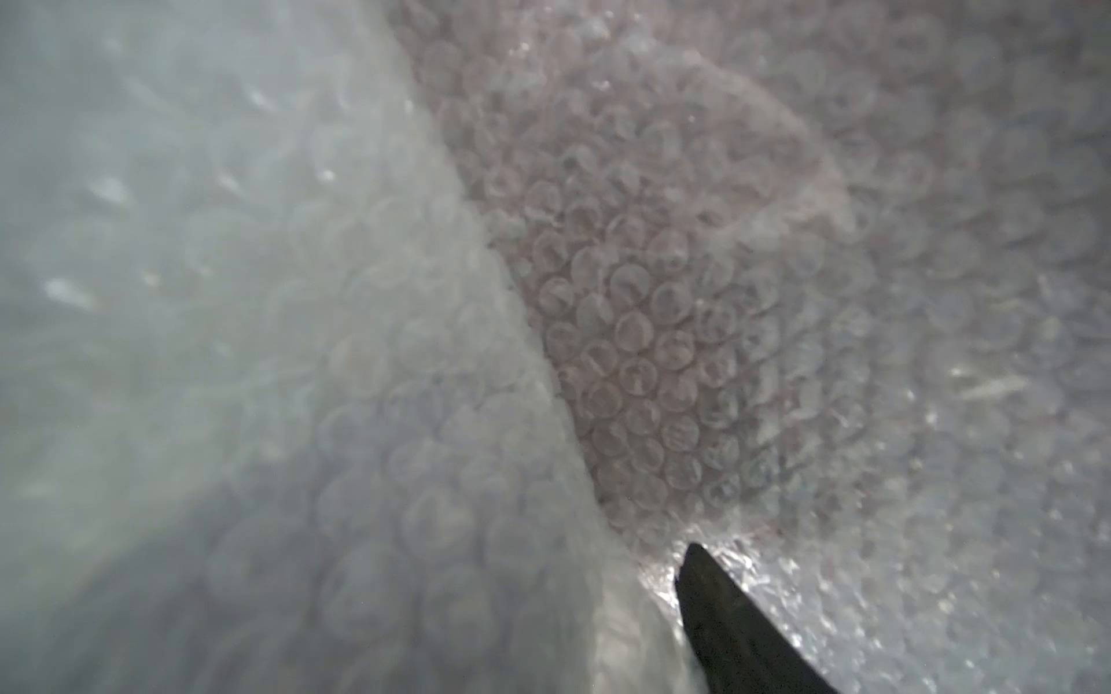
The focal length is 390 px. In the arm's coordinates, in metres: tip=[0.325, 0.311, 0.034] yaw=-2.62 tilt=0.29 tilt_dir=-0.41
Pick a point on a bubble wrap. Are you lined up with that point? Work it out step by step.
Bubble wrap: pixel (784, 210)
Going straight down, the gripper lands at: (560, 510)
Error right in the picture ≈ 0.047 m
Error up in the picture ≈ 0.078 m
Picture right, in the arm's axes = (cos(yaw), sin(yaw)) = (cos(-2.62), sin(-2.62)) = (-0.867, -0.498)
Picture up, in the arm's axes = (-sin(yaw), cos(yaw)) = (0.498, -0.867)
Move = error right · picture right + error up · picture up = 0.047 · (-0.867, -0.498) + 0.078 · (0.498, -0.867) = (-0.002, -0.091) m
New position = tip + move = (0.325, 0.311) + (-0.002, -0.091) = (0.323, 0.220) m
Distance to move = √((-0.002)² + (-0.091)²) = 0.091 m
Lined up (within 0.02 m)? 0.091 ≥ 0.02, so no
